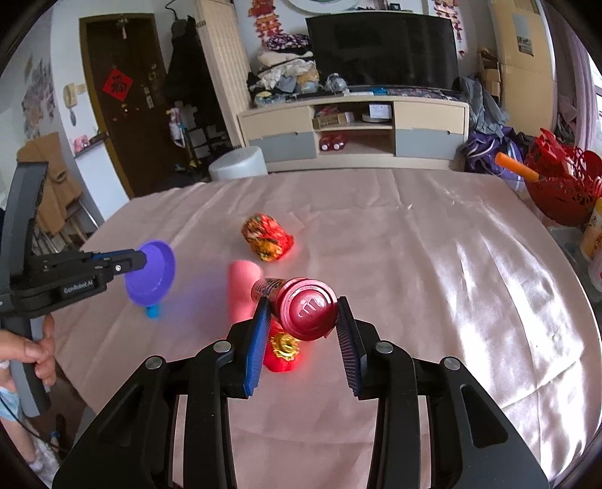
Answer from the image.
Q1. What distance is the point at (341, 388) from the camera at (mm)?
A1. 148 mm

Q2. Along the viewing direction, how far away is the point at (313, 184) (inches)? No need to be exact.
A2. 16 in

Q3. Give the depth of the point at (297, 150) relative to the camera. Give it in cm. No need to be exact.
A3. 142 cm

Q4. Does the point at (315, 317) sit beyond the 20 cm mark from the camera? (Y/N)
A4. N

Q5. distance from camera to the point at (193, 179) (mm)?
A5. 1837 mm

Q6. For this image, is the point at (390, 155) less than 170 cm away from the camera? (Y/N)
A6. Y

